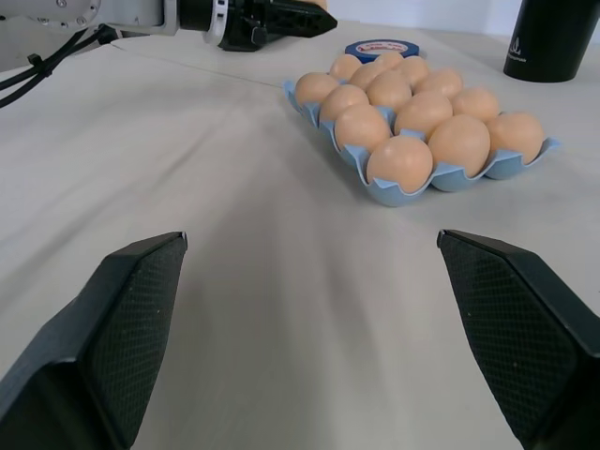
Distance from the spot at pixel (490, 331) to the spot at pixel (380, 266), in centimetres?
Roughly 13.9 cm.
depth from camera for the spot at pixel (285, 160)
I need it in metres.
Approximately 0.324 m.
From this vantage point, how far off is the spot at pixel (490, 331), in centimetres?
About 7.7 cm.
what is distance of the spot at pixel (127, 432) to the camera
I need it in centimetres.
The spot at pixel (127, 432) sits about 6.5 cm away.
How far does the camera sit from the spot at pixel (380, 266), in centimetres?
About 21.6 cm from the camera.
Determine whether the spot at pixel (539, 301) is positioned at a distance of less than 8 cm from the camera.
yes
